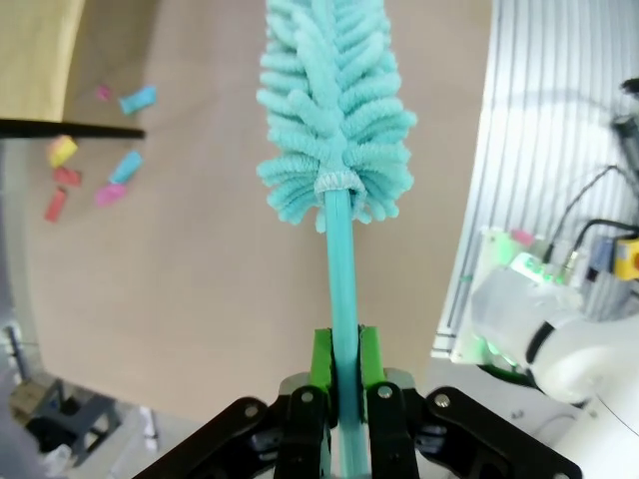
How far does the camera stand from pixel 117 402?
58.43 inches

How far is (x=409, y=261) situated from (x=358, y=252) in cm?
6.1

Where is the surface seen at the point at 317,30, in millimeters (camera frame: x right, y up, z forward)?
(-3, 85, 125)

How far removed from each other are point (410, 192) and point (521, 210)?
0.26 meters

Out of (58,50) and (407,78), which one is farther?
(407,78)

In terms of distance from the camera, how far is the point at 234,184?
393 mm

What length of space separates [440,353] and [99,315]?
540 millimetres

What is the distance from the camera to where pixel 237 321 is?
43.1 centimetres

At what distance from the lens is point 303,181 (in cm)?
13.4

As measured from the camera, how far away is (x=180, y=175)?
391mm

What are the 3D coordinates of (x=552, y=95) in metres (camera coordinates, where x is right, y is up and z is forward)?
(0.387, 0.255, 0.490)

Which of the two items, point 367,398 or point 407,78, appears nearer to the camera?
point 367,398

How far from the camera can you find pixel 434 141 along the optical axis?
38.1 centimetres

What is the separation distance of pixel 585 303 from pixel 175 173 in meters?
0.72

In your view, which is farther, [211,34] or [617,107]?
[617,107]

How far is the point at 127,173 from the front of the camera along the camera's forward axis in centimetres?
38.9

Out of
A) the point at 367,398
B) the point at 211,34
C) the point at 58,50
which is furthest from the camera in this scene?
the point at 211,34

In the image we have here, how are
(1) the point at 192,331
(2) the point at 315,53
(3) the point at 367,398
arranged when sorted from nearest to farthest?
(3) the point at 367,398, (2) the point at 315,53, (1) the point at 192,331

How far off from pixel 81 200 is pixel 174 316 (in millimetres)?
199

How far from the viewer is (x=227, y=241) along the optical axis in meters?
0.41

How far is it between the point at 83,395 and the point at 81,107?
5.736 feet

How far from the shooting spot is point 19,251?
127.5 centimetres

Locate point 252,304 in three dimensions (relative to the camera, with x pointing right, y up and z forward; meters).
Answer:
(-0.086, -0.070, 0.426)
